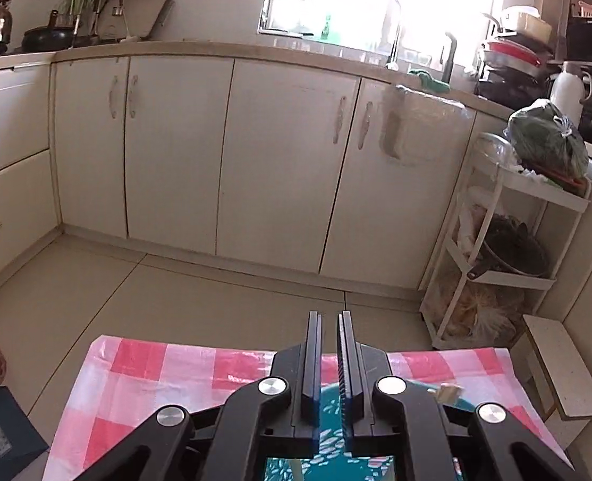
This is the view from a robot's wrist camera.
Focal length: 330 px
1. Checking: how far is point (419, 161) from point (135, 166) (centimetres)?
90.0
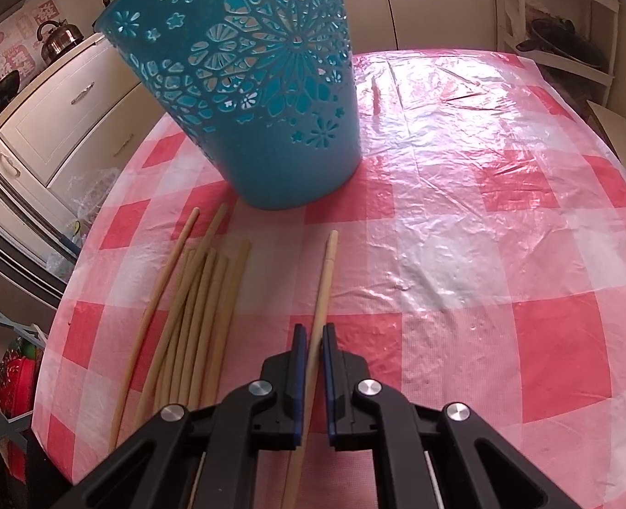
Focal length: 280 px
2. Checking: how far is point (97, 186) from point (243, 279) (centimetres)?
103.4
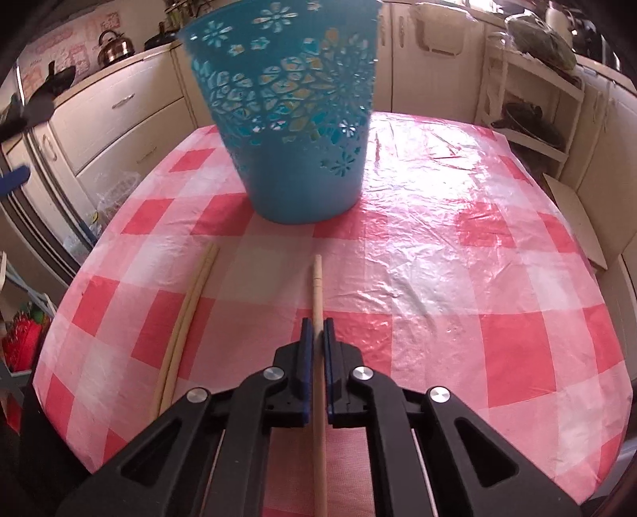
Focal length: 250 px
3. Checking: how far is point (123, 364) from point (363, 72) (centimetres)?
23.9
